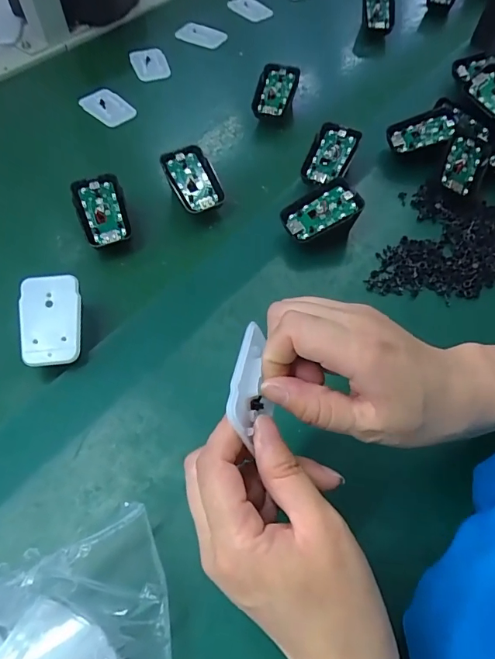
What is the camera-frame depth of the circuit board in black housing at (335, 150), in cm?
43.1
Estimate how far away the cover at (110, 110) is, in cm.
52.2
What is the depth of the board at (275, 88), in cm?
50.1
